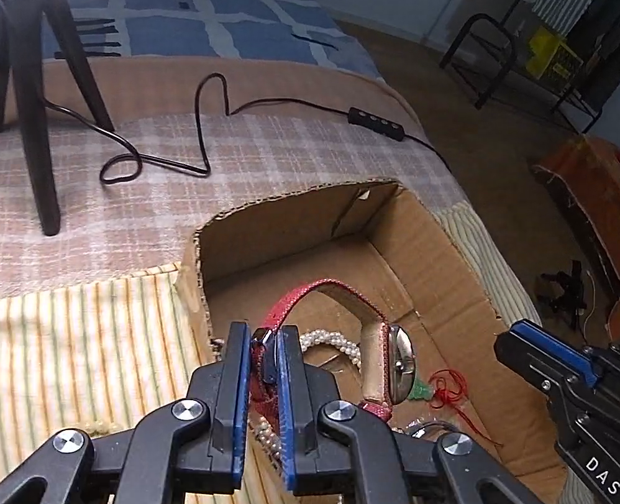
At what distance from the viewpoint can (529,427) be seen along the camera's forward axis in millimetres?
223

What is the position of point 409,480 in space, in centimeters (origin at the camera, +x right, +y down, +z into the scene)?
(2.2, 4.7, 6.8)

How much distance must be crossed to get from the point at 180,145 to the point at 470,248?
283 mm

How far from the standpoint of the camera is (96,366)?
179 millimetres

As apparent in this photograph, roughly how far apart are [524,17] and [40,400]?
251.7 cm

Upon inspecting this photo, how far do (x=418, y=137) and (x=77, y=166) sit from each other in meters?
0.38

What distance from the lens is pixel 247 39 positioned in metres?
0.47

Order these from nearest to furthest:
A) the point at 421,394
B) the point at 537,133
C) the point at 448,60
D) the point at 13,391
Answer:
the point at 13,391 → the point at 421,394 → the point at 448,60 → the point at 537,133

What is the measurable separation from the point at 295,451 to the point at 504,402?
23.0cm

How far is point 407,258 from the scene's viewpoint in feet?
0.92

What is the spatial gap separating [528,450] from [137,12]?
0.67 m

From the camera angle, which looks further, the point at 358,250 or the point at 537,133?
the point at 537,133

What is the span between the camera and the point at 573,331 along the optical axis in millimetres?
948

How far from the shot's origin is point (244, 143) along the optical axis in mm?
320

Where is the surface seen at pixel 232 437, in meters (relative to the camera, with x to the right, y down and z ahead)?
(-0.016, 0.040, 0.074)

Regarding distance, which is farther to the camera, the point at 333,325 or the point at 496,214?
the point at 496,214

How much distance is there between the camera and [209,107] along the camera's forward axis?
33.2cm

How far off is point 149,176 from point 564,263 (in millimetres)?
1359

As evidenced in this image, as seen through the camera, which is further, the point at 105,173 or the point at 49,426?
the point at 105,173

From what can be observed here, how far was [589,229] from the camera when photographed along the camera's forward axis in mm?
1242

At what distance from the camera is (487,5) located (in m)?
1.62

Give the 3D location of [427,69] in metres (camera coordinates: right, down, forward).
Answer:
(0.564, -0.830, 1.575)

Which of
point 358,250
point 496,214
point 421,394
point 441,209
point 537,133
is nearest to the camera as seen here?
point 421,394
